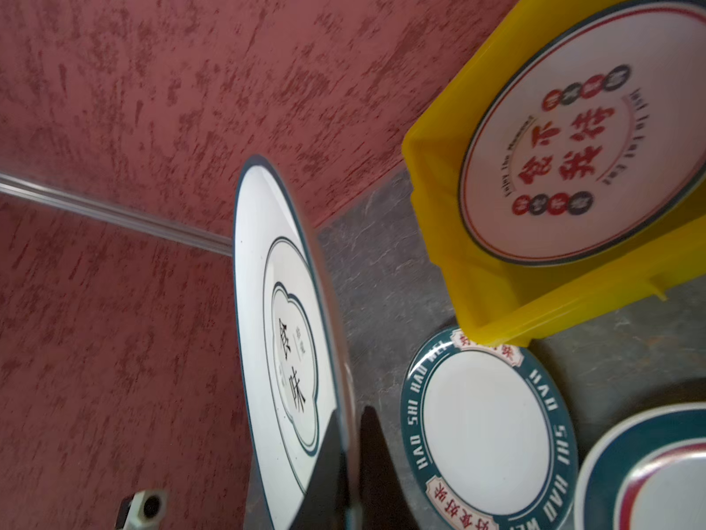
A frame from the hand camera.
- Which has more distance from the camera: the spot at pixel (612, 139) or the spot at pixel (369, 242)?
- The spot at pixel (369, 242) sits farther back.
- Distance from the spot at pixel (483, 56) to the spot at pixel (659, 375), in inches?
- Roughly 11.2 inches in a straight line.
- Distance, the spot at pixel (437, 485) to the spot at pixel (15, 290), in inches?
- Looks like 32.4 inches.
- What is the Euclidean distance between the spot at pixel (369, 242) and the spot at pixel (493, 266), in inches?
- ~10.2 inches
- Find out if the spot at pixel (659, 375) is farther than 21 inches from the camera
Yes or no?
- No.
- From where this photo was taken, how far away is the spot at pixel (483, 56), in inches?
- About 11.2 inches from the camera.
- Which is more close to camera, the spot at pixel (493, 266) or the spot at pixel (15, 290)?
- The spot at pixel (493, 266) is the nearer one.
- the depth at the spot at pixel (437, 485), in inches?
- The spot at pixel (437, 485) sits about 12.4 inches away.
